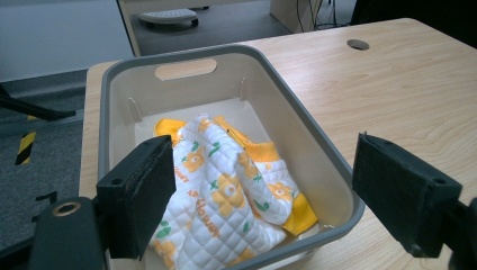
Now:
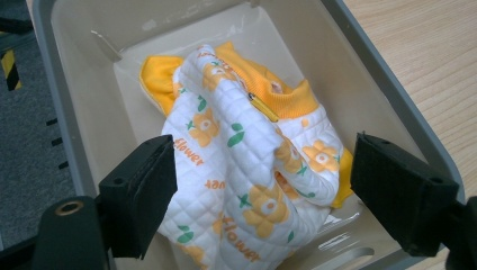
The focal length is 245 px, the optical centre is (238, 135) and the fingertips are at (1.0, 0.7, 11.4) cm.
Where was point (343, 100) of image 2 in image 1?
[300, 160]
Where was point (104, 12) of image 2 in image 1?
[141, 87]
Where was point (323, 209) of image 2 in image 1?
[279, 231]
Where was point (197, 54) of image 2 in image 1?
[197, 115]
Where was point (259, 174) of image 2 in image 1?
[226, 166]
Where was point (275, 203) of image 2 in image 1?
[234, 188]
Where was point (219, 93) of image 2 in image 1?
[208, 130]
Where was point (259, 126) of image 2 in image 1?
[230, 143]
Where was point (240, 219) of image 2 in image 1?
[209, 199]
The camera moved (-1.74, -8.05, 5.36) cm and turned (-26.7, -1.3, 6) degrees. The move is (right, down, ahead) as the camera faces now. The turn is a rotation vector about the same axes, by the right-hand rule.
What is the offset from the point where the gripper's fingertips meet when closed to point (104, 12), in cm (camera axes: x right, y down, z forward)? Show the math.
Same point in image 1: (141, 87)
Lens distortion: small
Corrected for the turn = (141, 87) rotated by (26.7, 1.3, -6) degrees = (114, -39)
Shift in y = -39 - 12 = -51 px
Pixels from centre = -39 - 135 = -174 px
Depth = (focal length * move down - pixels from centre * move ahead) / shift = (245 * (-8.05) - (-174) * 5.36) / (-51) = (-1972.25 - (-932.64)) / (-51) = -1039.61 / (-51) = 20.4 cm
Right of the camera ~ -11.3 cm
Down from the camera ~ -10.3 cm
Offset = (right, down, depth) - fingertips = (-11.3, -10.3, 20.4) - (1.0, 0.7, 11.4) = (-12.3, -11.0, 9.0) cm
Between the fingers? no
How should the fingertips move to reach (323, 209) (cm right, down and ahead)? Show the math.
Same point in image 1: (279, 231)
Lens distortion: small
Corrected for the turn = (279, 231) rotated by (26.7, 1.3, -6) degrees = (286, 108)
Shift in y = 108 - 209 = -101 px
Pixels from centre = 108 - 135 = -27 px
Depth = (focal length * move down - pixels from centre * move ahead) / shift = (245 * (-8.05) - (-27) * 5.36) / (-101) = (-1972.25 - (-144.72)) / (-101) = -1827.53 / (-101) = 18.1 cm
Right of the camera = (x - centre x) * depth / focal length = (323 - 238) * 18.1 / 245 = 6.3 cm
Down from the camera = (y - centre y) * depth / focal length = (209 - 135) * 18.1 / 245 = 5.5 cm
Offset = (right, down, depth) - fingertips = (6.3, 5.5, 18.1) - (1.0, 0.7, 11.4) = (5.3, 4.8, 6.7) cm
Between the fingers? no
